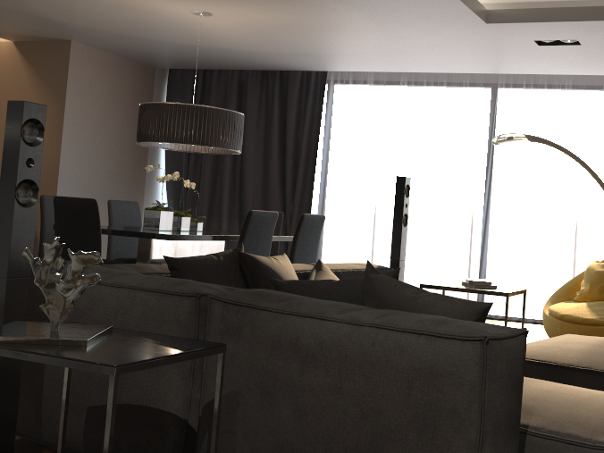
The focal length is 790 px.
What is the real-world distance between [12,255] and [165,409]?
71 centimetres

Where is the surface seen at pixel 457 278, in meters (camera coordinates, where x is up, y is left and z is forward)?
(-0.56, -1.64, 8.23)

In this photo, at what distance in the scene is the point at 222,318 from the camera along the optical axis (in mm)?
2632

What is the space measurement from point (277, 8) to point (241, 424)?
13.7ft

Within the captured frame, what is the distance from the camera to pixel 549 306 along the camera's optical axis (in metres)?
5.93

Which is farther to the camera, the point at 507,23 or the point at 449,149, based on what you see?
the point at 449,149

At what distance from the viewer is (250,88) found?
906cm

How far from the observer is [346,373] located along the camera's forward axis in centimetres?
227

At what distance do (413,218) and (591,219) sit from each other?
1.90m

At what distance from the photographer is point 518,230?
26.1 ft

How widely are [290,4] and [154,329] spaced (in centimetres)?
363

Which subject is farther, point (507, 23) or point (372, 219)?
point (372, 219)

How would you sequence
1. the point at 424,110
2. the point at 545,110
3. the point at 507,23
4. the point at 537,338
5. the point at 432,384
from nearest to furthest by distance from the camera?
the point at 432,384, the point at 507,23, the point at 537,338, the point at 545,110, the point at 424,110

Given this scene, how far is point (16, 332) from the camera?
2359 mm

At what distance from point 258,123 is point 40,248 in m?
3.30

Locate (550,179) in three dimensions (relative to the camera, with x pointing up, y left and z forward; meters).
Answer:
(0.48, -2.55, 7.82)

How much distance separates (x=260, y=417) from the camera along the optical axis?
8.04 ft

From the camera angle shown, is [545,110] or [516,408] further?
[545,110]

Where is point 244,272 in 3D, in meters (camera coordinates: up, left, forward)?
(-0.21, 0.26, 3.83)

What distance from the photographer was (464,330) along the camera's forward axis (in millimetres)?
2111

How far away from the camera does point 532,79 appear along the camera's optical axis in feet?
26.0

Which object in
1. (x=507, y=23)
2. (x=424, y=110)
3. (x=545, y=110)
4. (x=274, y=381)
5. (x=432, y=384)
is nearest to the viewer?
(x=432, y=384)

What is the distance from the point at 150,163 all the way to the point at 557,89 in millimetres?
4677
